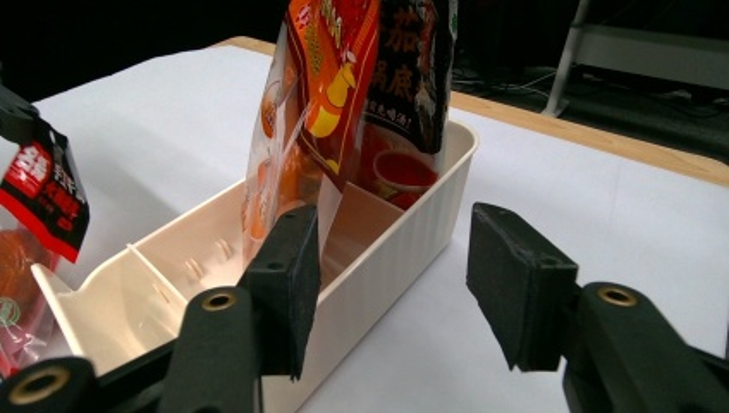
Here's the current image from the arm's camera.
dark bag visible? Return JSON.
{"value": true}
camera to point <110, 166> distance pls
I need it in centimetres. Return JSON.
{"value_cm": 40}
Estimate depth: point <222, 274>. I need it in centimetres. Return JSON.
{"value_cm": 28}
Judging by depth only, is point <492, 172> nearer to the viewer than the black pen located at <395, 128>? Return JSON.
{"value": null}
